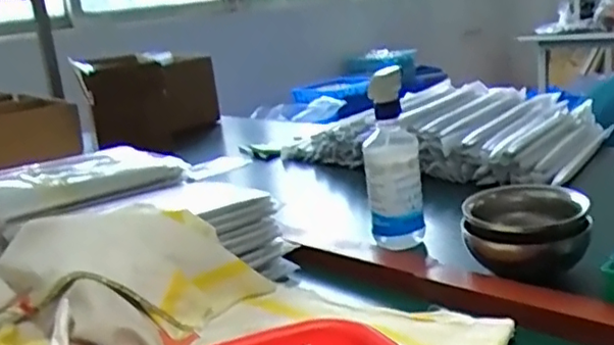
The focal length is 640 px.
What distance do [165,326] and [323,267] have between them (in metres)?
0.226

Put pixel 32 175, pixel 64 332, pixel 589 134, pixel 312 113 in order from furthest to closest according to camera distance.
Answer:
pixel 312 113
pixel 589 134
pixel 32 175
pixel 64 332

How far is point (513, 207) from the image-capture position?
0.727m

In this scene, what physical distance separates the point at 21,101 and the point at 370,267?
76.7cm

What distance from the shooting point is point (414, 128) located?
1117mm

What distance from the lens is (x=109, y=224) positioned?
0.658 meters

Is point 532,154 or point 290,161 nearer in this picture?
point 532,154

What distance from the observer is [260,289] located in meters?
0.730

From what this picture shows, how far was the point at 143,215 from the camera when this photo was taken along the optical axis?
0.667m

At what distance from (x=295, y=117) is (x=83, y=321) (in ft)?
7.043

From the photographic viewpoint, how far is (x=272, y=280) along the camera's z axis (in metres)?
0.755

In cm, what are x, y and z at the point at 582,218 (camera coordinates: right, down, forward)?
(28.5, 4.8, 66.0)

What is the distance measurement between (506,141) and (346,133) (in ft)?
1.011

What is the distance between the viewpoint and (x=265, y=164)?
1399 mm

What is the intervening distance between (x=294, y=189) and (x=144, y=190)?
0.494 meters

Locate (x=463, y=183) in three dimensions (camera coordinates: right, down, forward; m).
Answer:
(0.257, 0.018, 1.050)

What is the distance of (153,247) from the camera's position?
2.195 ft

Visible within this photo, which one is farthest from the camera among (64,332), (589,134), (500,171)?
(589,134)

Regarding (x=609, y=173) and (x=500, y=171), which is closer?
(x=500, y=171)

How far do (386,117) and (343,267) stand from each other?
19.2cm

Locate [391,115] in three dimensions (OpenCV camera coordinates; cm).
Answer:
(10.4, -7.0, 79.2)

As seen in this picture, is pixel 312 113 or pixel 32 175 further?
pixel 312 113

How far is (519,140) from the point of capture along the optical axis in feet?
3.387
